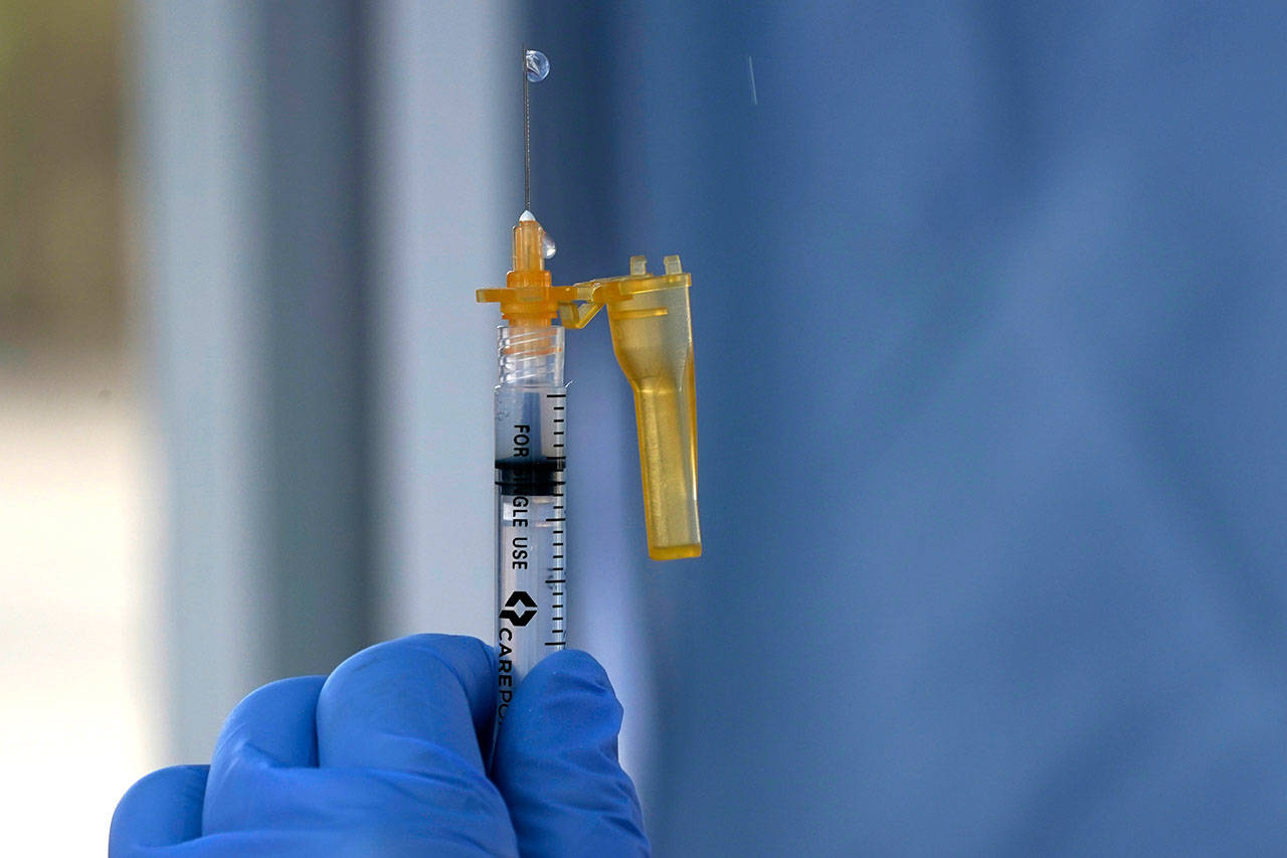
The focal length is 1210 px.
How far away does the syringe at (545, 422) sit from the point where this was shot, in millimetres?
177

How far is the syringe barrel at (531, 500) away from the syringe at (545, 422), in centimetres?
1.1

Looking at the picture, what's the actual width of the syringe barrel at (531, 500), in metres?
0.010

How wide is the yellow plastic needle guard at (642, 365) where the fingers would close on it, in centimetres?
1.1

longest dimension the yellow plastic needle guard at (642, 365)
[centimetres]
5.4

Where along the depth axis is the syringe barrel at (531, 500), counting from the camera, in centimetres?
17.7

